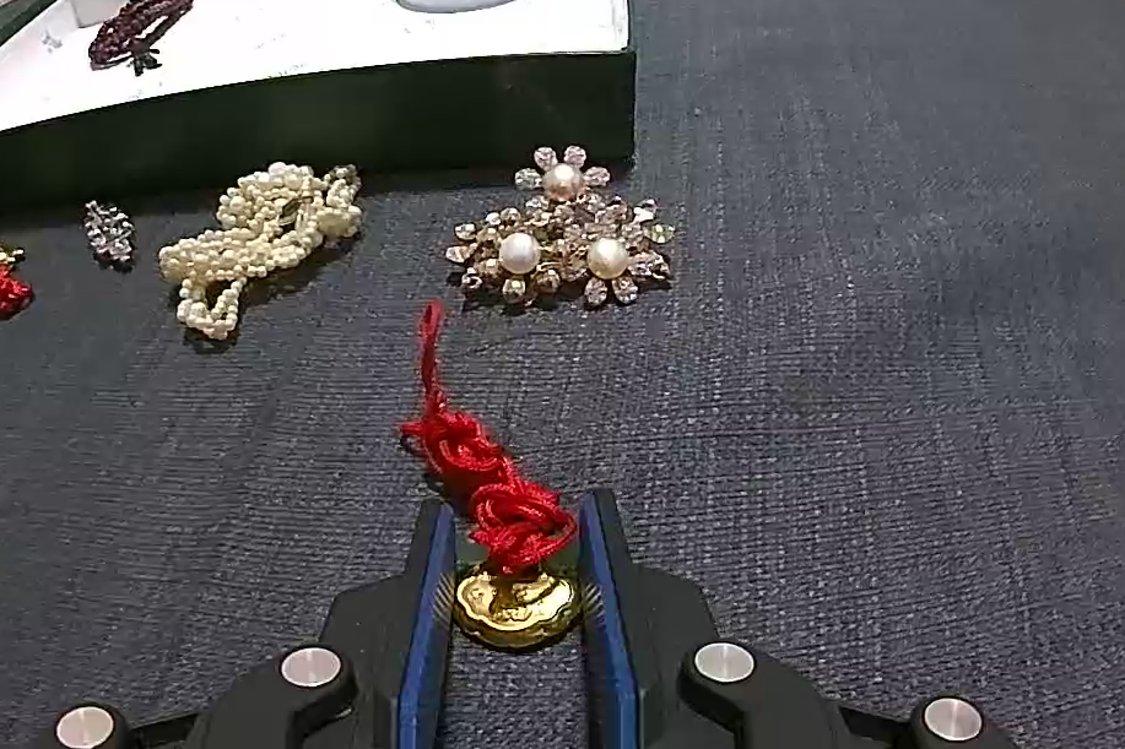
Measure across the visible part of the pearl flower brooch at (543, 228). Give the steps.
True span ≈ 5.3 cm
Opposite edges: (455, 228), (672, 228)
Apparent span = 672 − 455 = 217 px
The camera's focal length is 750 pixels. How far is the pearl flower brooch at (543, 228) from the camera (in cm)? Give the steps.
Distance from the camera = focal length × true span ÷ apparent span = 750 × 5.3 ÷ 217 = 18.3 cm
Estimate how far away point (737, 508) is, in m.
0.13
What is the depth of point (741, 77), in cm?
24.4
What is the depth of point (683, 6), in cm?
29.6
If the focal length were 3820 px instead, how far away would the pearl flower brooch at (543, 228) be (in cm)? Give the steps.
Distance from the camera = focal length × true span ÷ apparent span = 3820 × 5.3 ÷ 217 = 93.3 cm
